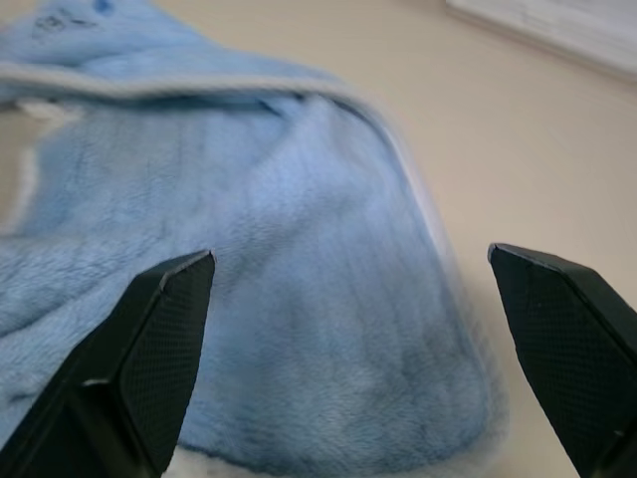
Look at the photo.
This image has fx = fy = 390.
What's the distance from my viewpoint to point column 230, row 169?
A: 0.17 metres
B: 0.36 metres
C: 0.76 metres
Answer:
A
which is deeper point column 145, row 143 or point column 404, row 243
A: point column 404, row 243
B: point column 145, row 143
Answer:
B
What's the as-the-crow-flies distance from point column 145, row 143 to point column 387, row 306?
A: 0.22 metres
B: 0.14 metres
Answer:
B
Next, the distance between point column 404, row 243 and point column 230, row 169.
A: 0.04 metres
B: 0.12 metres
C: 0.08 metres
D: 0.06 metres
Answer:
C
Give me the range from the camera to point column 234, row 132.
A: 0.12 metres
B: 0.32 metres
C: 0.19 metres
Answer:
C
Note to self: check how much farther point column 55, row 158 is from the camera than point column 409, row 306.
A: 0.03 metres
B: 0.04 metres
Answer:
B
